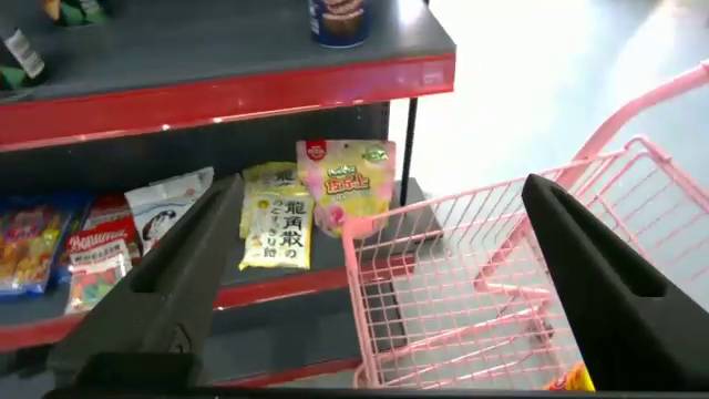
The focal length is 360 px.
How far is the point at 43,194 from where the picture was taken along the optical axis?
782 millimetres

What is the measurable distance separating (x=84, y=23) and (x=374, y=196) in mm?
471

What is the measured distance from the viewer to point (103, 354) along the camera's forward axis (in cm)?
6.3

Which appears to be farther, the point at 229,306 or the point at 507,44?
the point at 507,44

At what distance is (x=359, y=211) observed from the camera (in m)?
0.679

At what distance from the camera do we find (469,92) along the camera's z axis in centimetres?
185.2

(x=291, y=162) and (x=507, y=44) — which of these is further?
(x=507, y=44)

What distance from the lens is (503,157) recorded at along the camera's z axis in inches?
62.92

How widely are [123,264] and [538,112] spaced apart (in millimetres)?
1780

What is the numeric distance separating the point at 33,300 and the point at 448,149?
1.457 meters

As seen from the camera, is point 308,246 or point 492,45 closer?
point 308,246

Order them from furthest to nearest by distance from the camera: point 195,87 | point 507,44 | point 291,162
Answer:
point 507,44, point 291,162, point 195,87

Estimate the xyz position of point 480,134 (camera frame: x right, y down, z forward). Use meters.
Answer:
(0.587, -0.322, 1.682)

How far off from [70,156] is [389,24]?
71.5cm

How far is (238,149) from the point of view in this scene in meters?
0.812

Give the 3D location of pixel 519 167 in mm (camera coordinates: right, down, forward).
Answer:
(710, -157, 1560)

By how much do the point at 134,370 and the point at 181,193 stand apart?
2.450 feet

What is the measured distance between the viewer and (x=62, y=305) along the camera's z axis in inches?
25.78

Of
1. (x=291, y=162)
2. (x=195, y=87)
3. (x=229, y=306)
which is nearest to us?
(x=195, y=87)

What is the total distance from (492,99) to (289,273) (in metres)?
1.534

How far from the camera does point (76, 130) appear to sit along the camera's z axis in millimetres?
354

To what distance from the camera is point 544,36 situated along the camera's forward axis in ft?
6.942

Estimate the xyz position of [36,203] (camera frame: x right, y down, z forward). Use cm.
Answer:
(-65.6, -0.4, 75.9)
